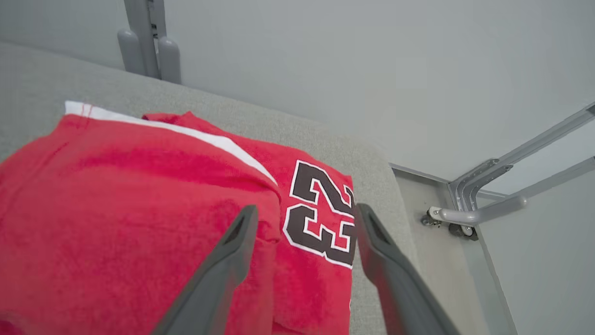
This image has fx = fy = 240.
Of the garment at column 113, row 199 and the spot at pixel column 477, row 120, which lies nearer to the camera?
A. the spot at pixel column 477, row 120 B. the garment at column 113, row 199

B. the garment at column 113, row 199

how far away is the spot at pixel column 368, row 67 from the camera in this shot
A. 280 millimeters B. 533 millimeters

B. 533 millimeters

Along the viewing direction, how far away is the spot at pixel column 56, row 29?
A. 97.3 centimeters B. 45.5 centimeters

B. 45.5 centimeters

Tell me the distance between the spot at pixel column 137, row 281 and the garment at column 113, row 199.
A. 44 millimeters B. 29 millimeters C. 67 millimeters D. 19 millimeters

A. 44 millimeters

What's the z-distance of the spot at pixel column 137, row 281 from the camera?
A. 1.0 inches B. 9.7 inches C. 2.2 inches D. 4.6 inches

D. 4.6 inches

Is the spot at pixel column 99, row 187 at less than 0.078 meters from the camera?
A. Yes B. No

B. No

